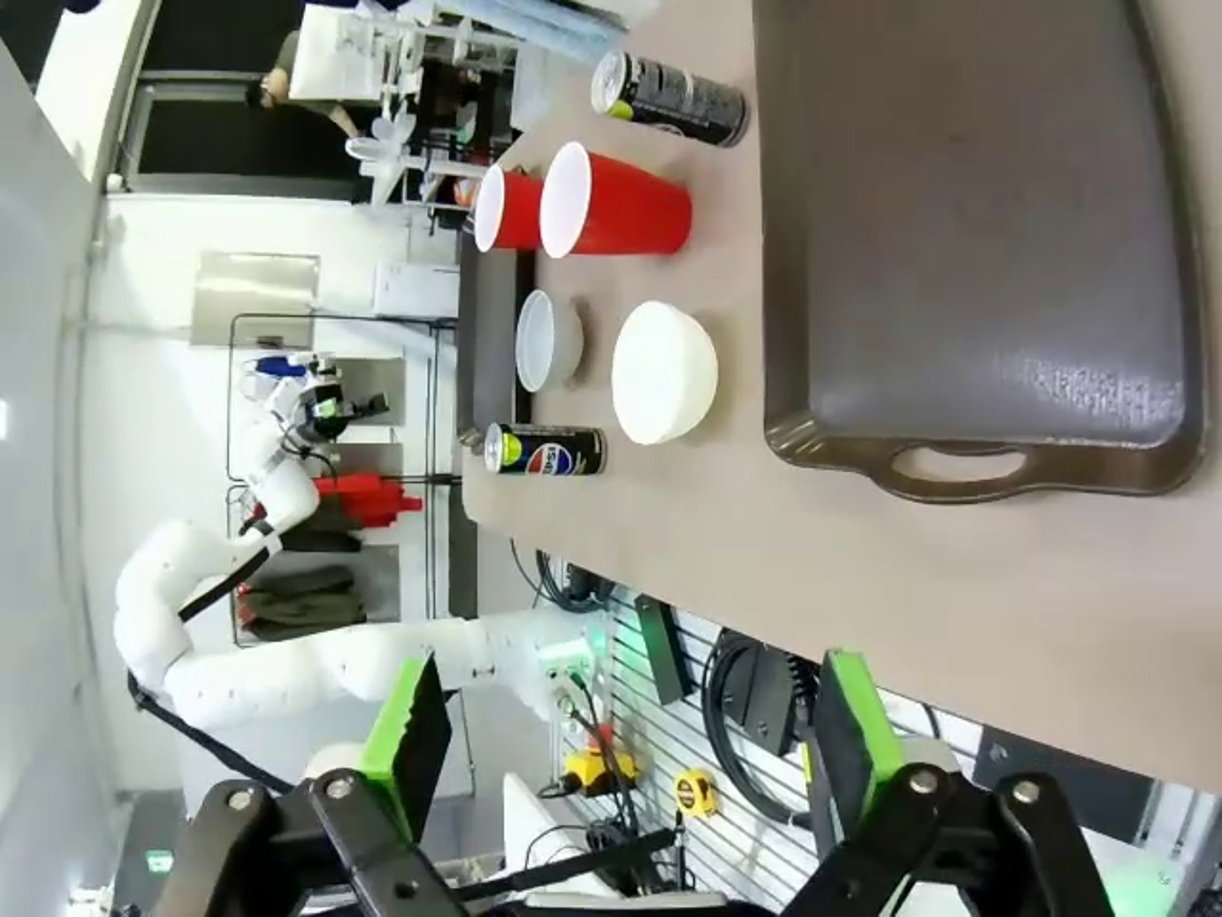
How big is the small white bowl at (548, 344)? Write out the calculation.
Actual size ≈ 9.4 cm
Edge pixels: (549, 298), (549, 386)
Size in the image = 386 − 298 = 88 px
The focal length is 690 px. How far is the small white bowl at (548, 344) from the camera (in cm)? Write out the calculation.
Distance = focal length × actual size ÷ size in the image = 690 × 9.4 ÷ 88 = 73.7 cm
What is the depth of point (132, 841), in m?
3.21
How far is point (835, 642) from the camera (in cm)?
42.9
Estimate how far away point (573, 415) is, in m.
0.77
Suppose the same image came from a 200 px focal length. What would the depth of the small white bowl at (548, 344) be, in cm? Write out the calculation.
Distance = focal length × actual size ÷ size in the image = 200 × 9.4 ÷ 88 = 21.4 cm
